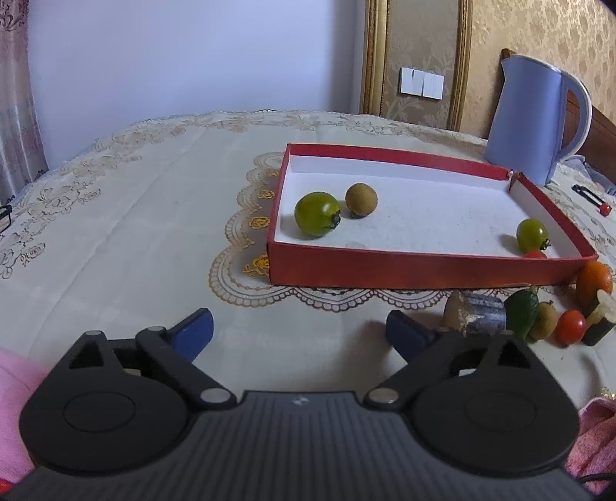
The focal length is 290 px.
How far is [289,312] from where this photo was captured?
164 millimetres

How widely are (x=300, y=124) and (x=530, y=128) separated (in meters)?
0.426

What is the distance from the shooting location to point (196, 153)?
380mm

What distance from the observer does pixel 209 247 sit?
0.210 m

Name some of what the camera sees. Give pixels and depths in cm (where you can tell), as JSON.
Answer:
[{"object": "red box", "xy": [385, 266], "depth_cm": 16.3}, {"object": "brown round fruit", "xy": [361, 199], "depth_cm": 23.1}, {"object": "large green tomato", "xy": [317, 214], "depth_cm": 20.2}, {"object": "red tomato", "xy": [534, 254]}, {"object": "smaller green tomato", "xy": [532, 234], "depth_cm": 20.0}]

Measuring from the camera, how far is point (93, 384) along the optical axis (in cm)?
5.3

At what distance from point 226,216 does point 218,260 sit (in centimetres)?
6.0

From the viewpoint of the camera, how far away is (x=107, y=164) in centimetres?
36.3

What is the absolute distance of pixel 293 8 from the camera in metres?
0.672

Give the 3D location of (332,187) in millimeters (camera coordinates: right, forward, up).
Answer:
(32, 290, 57)

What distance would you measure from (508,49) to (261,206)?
49.53 inches

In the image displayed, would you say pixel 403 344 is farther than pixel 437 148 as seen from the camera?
No

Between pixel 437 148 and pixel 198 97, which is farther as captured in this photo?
pixel 198 97

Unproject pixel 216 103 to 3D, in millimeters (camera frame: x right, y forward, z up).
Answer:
(-270, 821, 450)

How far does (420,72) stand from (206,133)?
2.365ft

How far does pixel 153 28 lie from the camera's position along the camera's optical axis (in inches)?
24.69

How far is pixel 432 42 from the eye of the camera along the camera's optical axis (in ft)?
2.281

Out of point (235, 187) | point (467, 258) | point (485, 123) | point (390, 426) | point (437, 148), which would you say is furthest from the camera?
point (485, 123)
